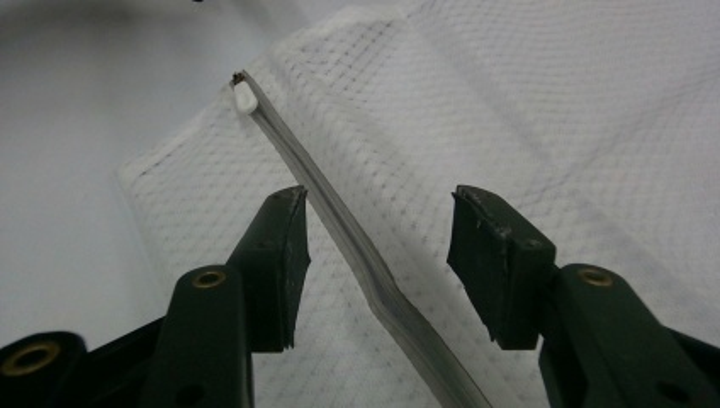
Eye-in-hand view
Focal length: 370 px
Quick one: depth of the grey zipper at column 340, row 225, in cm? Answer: 16.2 centimetres
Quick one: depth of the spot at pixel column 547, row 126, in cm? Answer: 17.3 centimetres
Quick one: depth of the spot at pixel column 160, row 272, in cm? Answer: 16.3 centimetres
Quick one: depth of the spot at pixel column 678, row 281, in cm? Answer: 14.0 centimetres
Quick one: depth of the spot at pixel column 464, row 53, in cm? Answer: 19.7 centimetres
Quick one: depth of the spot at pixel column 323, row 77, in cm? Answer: 19.1 centimetres
